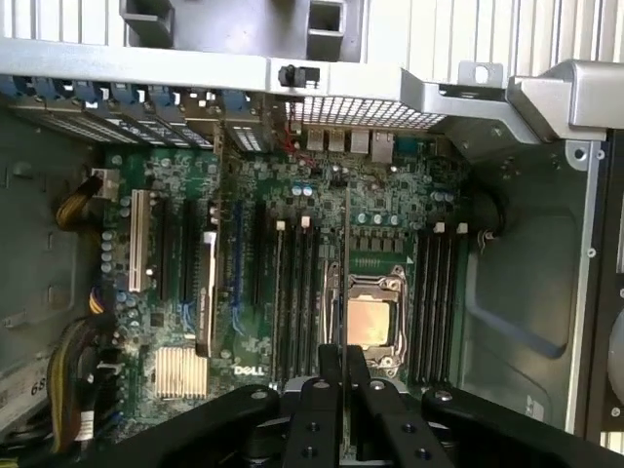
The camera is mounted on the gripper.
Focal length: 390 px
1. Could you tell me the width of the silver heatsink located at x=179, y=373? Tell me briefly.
Around 44mm, I'd say.
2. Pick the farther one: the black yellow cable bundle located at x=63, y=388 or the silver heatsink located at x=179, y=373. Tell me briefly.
Probably the silver heatsink.
